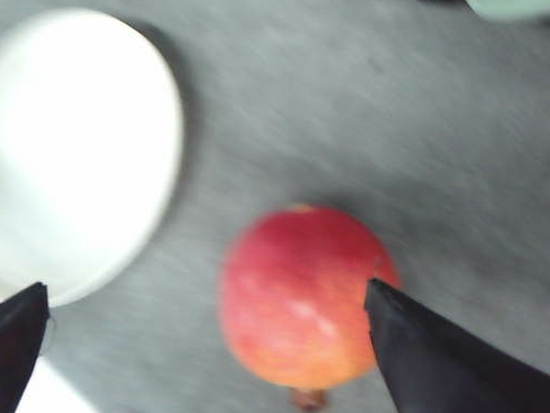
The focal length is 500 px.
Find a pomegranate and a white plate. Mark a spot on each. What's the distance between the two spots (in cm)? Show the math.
Pomegranate: at (299, 268), depth ≈ 20.4 cm
White plate: at (62, 141), depth ≈ 36.2 cm
Gap across the image ≈ 15.7 cm
Depth gap = 36.2 − 20.4 = 15.8 cm
Straight-line distance = √(gap across the image² + depth gap²) = √(15.7² + 15.8²) = 22.3 cm
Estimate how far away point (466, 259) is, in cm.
23.7
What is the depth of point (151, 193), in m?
0.31
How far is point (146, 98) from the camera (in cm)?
33.3
